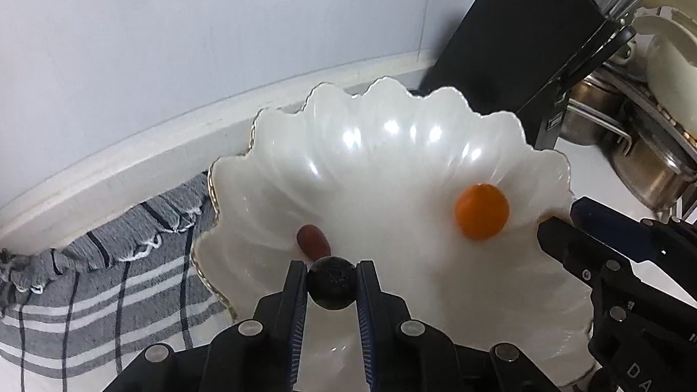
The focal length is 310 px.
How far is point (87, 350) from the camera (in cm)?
15.9
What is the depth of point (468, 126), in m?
0.266
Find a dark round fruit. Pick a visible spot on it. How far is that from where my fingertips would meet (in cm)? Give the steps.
Where the fingertips would meet: pixel (331, 271), depth ≈ 13.1 cm
Dark round fruit: pixel (332, 282), depth ≈ 11.6 cm
Forward = object depth - fingertip depth = 11.6 - 13.1 = -1.5 cm
Right of the fingertips ≈ 0.0 cm
Down from the fingertips ≈ 0.1 cm
Straight-line distance = sqrt(forward^2 + right^2 + down^2) = sqrt((-1.5)^2 + 0.0^2 + 0.1^2) = 1.5 cm
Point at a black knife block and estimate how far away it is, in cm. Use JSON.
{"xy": [532, 49], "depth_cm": 20.7}
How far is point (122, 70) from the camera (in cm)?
18.9
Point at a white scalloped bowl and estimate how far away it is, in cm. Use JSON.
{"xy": [400, 150], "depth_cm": 27.8}
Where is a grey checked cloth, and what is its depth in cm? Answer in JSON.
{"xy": [81, 302], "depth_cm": 18.5}
